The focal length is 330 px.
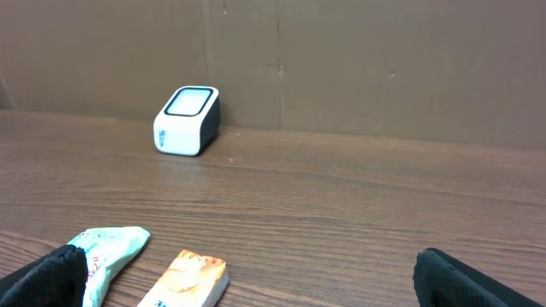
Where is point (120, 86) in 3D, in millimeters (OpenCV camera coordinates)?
(-346, -151, 728)

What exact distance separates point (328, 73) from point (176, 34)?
303 mm

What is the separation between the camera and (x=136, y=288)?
318 mm

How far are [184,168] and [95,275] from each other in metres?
0.242

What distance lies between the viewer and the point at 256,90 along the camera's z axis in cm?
63.5

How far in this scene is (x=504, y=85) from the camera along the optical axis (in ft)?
1.710

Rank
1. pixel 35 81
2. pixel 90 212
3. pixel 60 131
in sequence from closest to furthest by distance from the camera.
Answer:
pixel 90 212 < pixel 60 131 < pixel 35 81

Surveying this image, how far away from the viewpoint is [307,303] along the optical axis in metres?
0.301

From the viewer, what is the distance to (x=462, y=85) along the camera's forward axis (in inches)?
21.16

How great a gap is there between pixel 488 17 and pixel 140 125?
2.126 feet

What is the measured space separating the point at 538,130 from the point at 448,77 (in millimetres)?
163

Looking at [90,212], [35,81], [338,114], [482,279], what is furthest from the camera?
[35,81]

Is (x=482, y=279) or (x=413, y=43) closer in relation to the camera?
(x=482, y=279)

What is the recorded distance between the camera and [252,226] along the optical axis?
15.55 inches

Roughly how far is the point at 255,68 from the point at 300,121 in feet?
0.433

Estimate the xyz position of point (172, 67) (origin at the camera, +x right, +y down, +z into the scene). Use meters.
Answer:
(-0.207, -0.177, 0.664)

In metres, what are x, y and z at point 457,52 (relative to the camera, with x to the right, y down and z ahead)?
(0.285, -0.156, 0.518)

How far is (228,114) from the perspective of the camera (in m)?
0.675

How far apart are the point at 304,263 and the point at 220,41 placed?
17.24 inches

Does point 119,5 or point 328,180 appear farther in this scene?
point 119,5

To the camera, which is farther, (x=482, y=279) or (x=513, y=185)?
(x=513, y=185)

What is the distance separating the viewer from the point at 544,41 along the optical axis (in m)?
0.483

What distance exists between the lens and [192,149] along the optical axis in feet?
1.813
